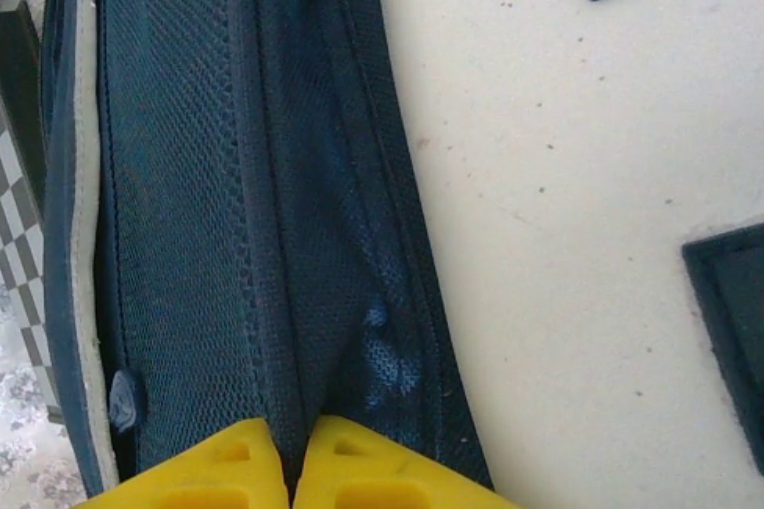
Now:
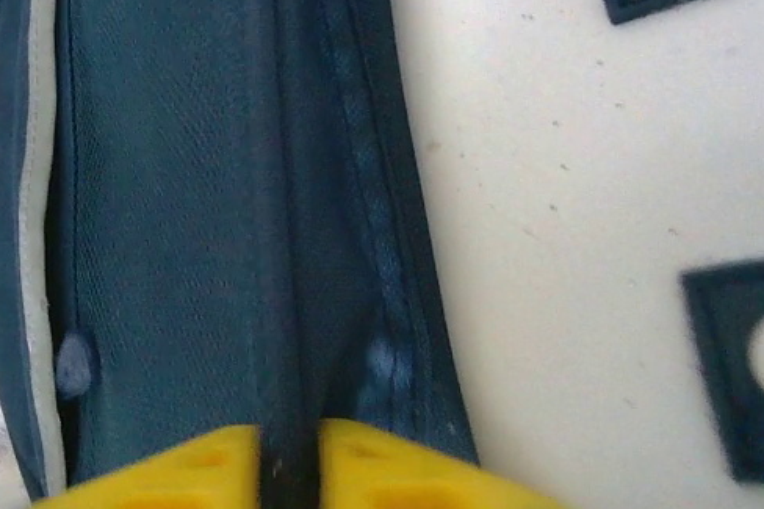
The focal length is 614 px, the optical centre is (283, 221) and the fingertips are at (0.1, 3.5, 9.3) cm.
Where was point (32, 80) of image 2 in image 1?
[78, 134]
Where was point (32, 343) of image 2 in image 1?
[87, 381]
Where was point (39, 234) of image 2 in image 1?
[89, 277]
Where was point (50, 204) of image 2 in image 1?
[98, 248]
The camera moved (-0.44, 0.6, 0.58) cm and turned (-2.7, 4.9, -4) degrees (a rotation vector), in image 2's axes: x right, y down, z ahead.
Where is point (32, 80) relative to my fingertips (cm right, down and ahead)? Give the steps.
Match in image 1: (78, 134)
Lens distortion: small
Without the rotation = (78, 134) rotated by (2.7, -4.9, 4) degrees = (24, 84)
Disparity in x = 24 - 32 = -8 px, too small to triangulate
Depth by eye: about 15.0 cm
Right of the camera = (x - centre x) * depth / focal length = (32 - 283) * 15.0 / 614 = -6.1 cm
Down from the camera = (y - centre y) * depth / focal length = (80 - 221) * 15.0 / 614 = -3.4 cm
From the fingertips = (right, down, depth) - fingertips = (-6.1, -3.4, 15.0) - (0.1, 3.5, 9.3) = (-6.2, -6.9, 5.7) cm
If I closed now, would that point be between the fingertips? no
